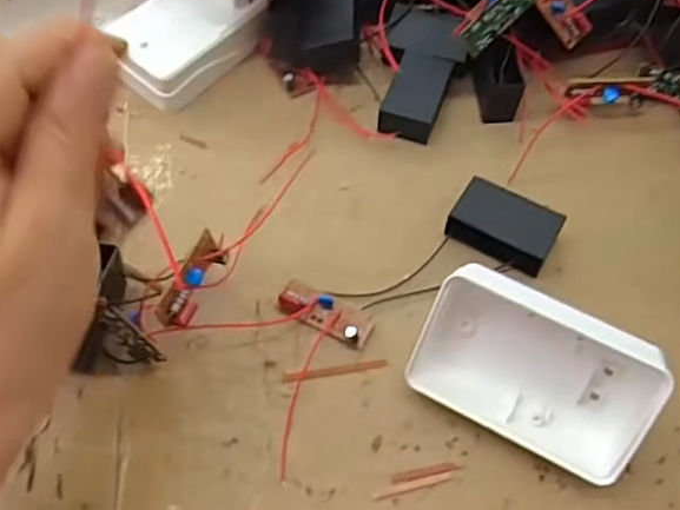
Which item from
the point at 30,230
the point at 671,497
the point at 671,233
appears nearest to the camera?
the point at 30,230

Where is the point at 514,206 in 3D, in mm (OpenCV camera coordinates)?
(83, -23, 325)

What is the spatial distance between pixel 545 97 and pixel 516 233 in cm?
10.0

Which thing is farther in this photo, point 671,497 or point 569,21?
point 569,21

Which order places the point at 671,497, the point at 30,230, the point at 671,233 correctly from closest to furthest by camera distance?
the point at 30,230 → the point at 671,497 → the point at 671,233

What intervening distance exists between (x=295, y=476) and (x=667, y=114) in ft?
0.899

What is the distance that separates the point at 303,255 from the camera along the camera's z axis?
0.328 meters

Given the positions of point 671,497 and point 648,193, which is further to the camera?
point 648,193

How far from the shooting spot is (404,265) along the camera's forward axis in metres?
0.327

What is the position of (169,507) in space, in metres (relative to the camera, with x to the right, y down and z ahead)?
(-0.068, 0.100, 0.270)

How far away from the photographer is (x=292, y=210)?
1.115 ft

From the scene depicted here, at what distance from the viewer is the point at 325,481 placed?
276 millimetres

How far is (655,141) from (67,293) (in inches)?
12.21

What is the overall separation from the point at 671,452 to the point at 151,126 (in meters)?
0.298

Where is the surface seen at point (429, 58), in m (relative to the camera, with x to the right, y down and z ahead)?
(0.049, -0.108, 0.373)

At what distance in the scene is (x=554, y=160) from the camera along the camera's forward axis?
36.4cm

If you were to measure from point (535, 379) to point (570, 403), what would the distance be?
17 mm

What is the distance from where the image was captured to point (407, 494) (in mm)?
273

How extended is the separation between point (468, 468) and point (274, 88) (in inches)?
9.07

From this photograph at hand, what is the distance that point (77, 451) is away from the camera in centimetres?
28.1

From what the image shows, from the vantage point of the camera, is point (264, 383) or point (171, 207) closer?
point (264, 383)

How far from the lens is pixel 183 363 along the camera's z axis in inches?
11.86

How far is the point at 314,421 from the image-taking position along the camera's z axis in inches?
11.34
